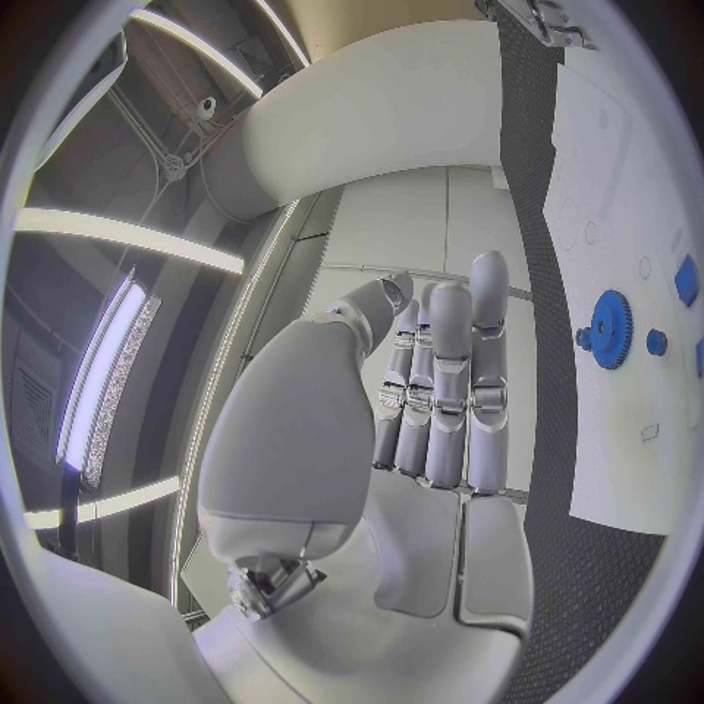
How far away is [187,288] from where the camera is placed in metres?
1.261

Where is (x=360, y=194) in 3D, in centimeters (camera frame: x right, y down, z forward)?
(3.5, -102.3, 140.6)

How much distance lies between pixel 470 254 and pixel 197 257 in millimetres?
1654

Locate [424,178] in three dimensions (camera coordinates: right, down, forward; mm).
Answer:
(524, -1071, 1244)

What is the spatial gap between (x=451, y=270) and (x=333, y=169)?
98.5 cm

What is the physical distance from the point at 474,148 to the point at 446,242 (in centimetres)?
52.8

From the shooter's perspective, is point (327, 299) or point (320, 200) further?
point (320, 200)

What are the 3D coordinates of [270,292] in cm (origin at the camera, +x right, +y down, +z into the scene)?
(-84.3, -48.8, 184.1)

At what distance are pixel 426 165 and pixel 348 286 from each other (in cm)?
83.6

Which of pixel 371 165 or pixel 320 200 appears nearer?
pixel 371 165

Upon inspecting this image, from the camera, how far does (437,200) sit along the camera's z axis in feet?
3.795

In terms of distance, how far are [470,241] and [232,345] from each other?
73.29 inches

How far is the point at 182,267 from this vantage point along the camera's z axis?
120.3cm

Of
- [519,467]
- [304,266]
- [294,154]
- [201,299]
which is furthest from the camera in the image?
[304,266]

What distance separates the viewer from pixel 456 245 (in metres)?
1.042

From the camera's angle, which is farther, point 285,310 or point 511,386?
point 285,310

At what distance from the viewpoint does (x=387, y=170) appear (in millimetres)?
1136

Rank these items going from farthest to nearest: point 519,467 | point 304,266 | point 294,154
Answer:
point 304,266, point 294,154, point 519,467

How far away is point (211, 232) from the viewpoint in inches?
53.94

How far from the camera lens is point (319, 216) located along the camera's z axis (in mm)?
2080

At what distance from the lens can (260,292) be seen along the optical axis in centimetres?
176.0

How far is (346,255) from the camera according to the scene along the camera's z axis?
4.187 ft

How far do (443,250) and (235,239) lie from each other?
5.934 feet
